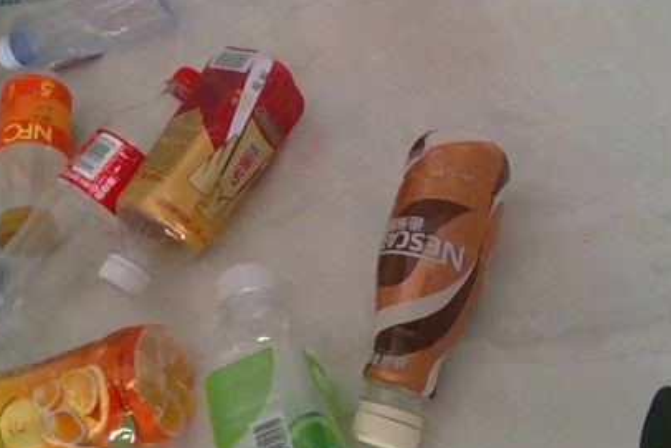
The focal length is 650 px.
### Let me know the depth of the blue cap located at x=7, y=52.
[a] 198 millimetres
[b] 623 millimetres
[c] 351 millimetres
b

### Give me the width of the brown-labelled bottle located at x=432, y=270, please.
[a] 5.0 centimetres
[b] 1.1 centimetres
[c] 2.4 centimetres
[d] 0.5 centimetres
a

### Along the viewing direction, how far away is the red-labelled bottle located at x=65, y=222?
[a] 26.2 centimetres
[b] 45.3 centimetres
b

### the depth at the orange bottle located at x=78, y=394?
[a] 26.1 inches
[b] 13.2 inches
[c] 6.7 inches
b

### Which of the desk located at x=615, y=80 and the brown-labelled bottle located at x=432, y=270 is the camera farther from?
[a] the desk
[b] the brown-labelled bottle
a

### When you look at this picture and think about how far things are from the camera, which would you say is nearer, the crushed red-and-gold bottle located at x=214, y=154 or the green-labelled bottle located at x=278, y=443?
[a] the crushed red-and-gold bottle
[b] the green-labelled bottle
b

